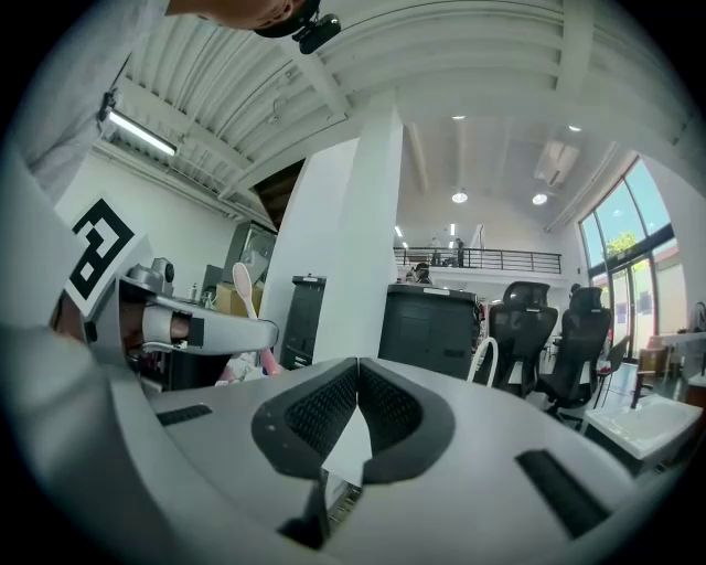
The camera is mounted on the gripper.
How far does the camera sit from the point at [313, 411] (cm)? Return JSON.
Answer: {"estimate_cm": 6.5}
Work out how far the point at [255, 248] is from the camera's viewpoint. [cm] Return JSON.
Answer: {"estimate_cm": 197.4}
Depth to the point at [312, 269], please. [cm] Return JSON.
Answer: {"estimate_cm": 158.1}
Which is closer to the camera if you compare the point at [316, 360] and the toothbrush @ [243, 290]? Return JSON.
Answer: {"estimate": "toothbrush @ [243, 290]"}
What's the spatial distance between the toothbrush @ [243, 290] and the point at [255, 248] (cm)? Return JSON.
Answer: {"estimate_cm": 225.0}
